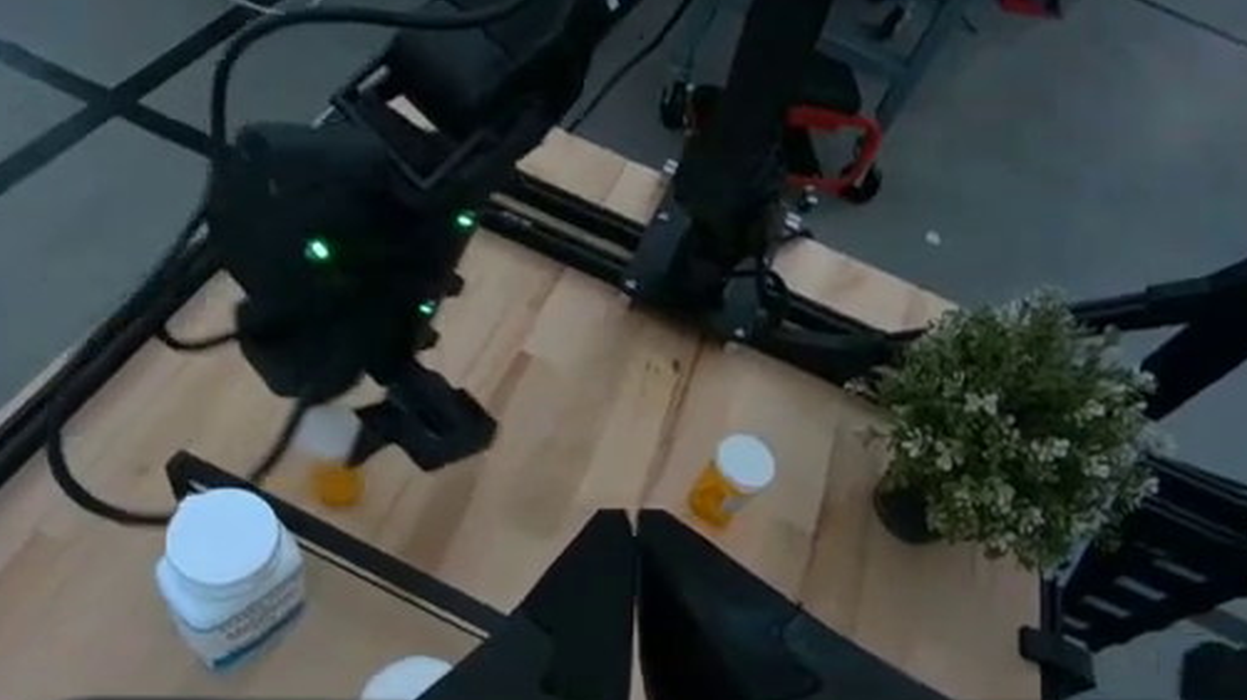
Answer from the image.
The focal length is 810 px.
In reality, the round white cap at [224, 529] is 3.9 cm wide.
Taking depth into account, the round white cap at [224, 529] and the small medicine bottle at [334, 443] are 20.9 cm apart.
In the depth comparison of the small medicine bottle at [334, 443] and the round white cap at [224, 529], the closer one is the round white cap.
